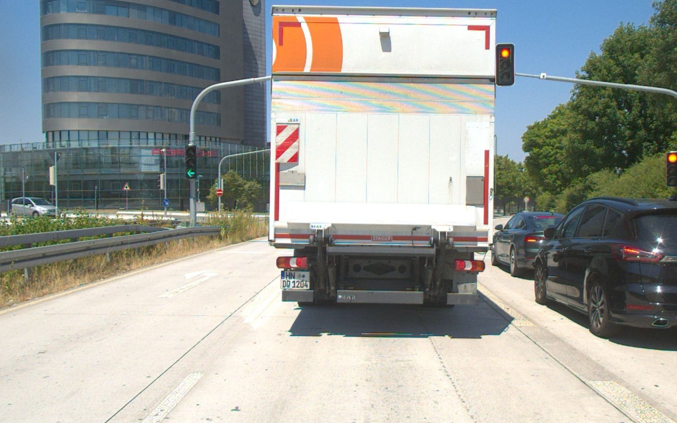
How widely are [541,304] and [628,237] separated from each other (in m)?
3.15

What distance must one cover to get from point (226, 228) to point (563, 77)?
42.8 ft

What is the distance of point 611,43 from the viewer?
49221 millimetres

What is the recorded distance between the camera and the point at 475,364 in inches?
279

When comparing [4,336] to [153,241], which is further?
[153,241]

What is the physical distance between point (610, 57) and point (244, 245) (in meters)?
35.3

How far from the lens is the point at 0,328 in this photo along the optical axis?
8.95 meters

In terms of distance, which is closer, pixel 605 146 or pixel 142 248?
pixel 142 248

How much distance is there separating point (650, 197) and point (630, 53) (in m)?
44.1

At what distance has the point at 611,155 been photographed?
4936cm

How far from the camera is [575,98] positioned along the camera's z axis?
2011 inches

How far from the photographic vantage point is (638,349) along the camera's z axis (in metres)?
7.84

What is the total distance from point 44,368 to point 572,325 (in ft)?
20.5

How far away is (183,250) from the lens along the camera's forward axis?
21116mm

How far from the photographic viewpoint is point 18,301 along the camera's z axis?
1115 cm

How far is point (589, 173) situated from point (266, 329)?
4424 centimetres

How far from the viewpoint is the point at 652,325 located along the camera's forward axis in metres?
7.94

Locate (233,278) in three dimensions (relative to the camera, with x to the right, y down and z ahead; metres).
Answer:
(-2.12, 1.28, 14.75)

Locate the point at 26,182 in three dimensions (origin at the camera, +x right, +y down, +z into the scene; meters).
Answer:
(-16.30, -1.45, 38.52)

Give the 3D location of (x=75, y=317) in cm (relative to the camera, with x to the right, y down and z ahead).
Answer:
(-352, 135, 984)

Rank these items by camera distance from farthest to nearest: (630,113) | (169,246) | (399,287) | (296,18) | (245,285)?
(630,113) → (169,246) → (245,285) → (399,287) → (296,18)

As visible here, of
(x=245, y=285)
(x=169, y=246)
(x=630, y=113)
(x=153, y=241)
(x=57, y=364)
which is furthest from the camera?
(x=630, y=113)

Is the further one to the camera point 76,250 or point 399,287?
point 76,250
